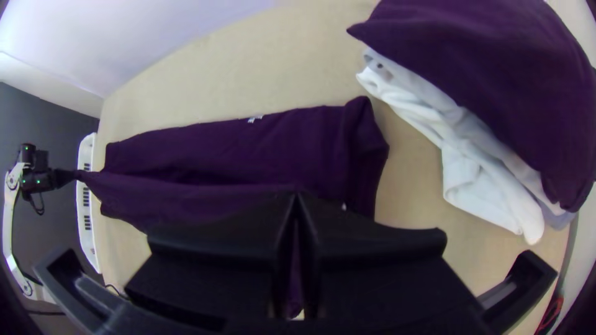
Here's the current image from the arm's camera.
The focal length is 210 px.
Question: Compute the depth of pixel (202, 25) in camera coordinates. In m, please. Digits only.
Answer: 0.461

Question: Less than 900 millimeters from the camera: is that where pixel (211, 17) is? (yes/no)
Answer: Yes

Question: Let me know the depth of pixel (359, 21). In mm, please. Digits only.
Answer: 253

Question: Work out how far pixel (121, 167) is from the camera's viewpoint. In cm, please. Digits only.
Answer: 35.5

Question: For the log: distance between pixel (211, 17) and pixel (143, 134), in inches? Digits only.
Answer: 13.0

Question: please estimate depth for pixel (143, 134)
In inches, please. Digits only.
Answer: 13.3

